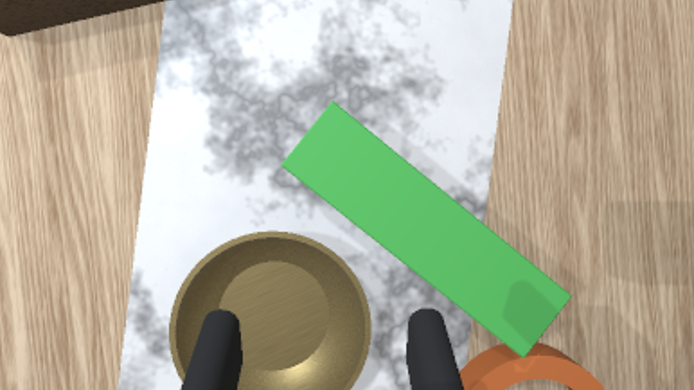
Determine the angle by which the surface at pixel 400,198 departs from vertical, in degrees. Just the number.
90
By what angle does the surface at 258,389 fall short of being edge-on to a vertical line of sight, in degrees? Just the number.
45
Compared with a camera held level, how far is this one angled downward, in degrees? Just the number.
83
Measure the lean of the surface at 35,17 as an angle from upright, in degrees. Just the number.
0
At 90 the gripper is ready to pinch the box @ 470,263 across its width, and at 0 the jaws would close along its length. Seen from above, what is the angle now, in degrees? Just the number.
39
